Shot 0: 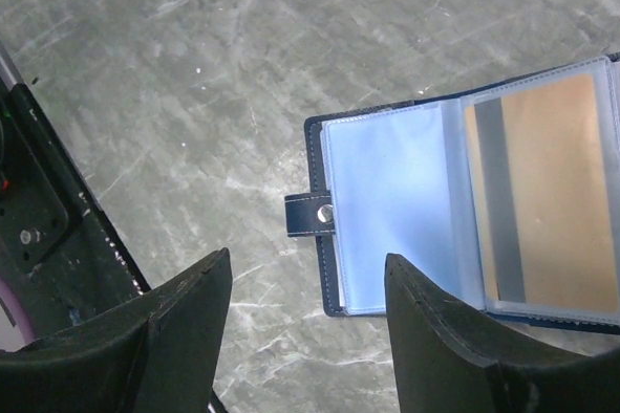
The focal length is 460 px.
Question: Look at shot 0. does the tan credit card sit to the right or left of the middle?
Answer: right

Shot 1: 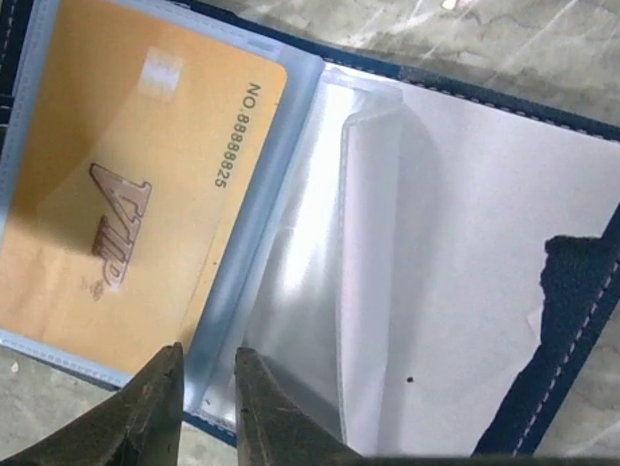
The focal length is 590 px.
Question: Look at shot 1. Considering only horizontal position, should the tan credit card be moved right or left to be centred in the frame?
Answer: right

